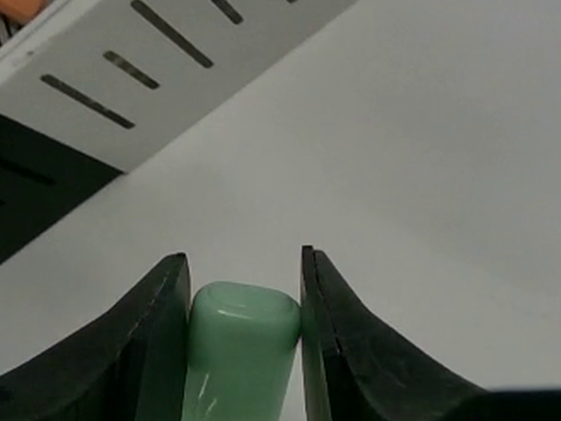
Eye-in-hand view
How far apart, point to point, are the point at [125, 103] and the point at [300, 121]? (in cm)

10.5 cm.

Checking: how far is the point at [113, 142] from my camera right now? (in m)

0.416 m.

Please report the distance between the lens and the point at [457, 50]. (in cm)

37.4 cm.

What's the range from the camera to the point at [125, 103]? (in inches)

15.4 in.

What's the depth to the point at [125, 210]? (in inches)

17.5 in.

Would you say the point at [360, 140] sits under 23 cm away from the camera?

Nope.

